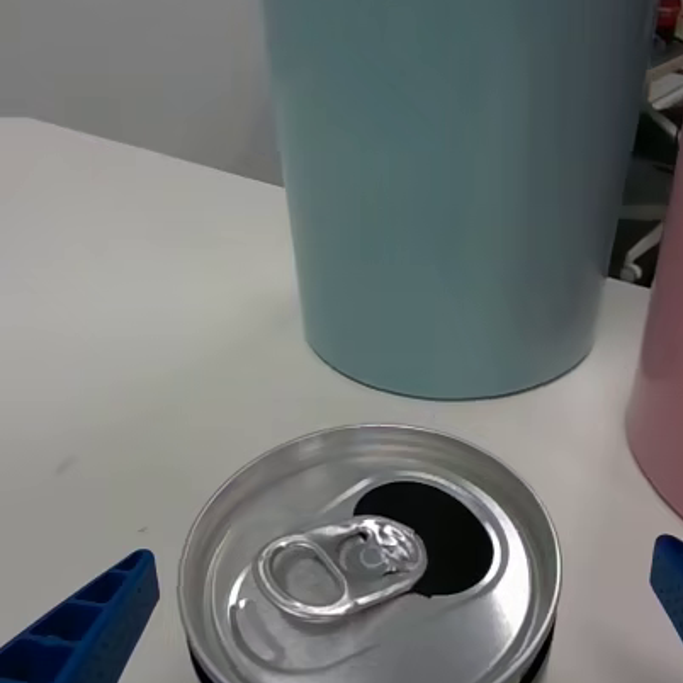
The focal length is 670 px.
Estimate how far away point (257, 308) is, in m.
0.356
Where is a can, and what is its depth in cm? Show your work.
Position in the image: (369, 661)
Opposite edges: (194, 668), (544, 668)
Size in the image = 544 - 194 = 350 px
Actual size ≈ 4.3 cm
Distance from the camera = focal length · actual size / size in the image = 670 · 4.3 / 350 = 8.2 cm
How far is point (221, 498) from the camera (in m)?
0.100
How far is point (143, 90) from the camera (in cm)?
133.3
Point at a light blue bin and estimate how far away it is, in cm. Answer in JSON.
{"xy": [457, 72], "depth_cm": 20.9}
